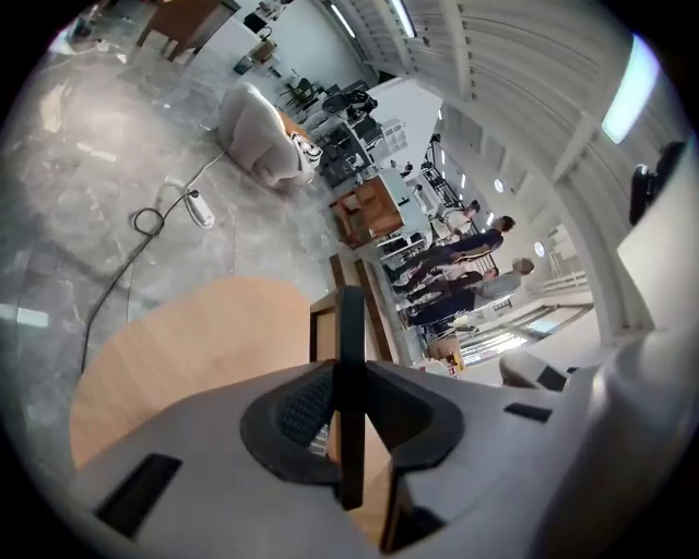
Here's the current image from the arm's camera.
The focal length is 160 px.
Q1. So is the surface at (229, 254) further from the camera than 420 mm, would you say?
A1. Yes.

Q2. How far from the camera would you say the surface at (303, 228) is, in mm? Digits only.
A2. 1353

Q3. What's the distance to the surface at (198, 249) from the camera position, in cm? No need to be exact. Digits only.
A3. 55

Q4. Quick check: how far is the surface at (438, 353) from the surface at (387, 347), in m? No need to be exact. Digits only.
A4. 2.11

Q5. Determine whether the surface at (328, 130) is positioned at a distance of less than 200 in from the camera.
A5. Yes.

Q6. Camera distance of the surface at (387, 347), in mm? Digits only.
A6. 1546

